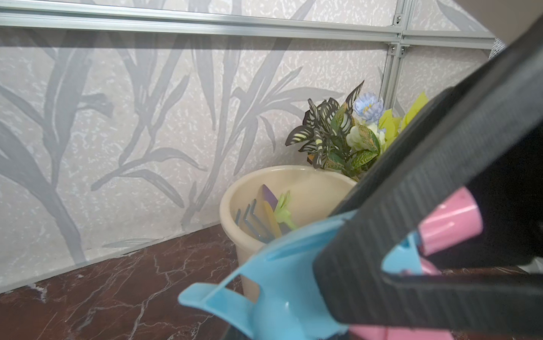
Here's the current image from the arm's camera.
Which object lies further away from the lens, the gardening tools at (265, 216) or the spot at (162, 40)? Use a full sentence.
From the camera's viewpoint, the farther of the gardening tools at (265, 216) and the spot at (162, 40) is the spot at (162, 40).
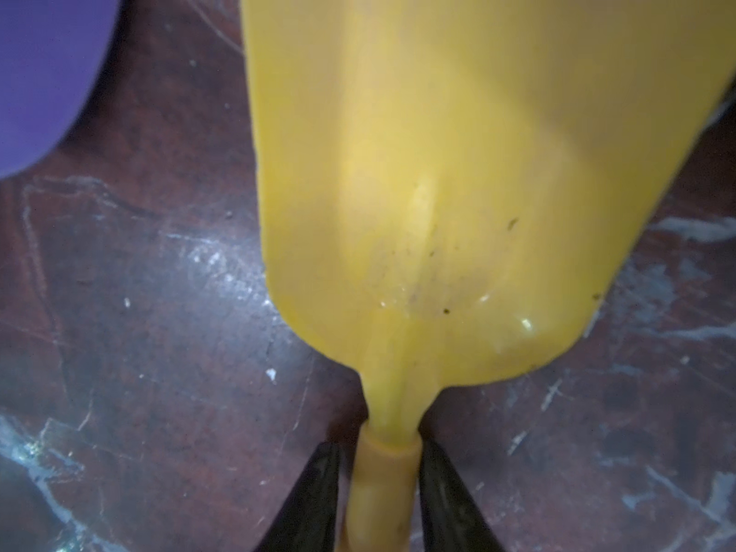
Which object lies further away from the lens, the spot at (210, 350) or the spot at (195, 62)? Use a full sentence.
From the camera's viewpoint, the farther of the spot at (210, 350) and the spot at (195, 62) is the spot at (210, 350).
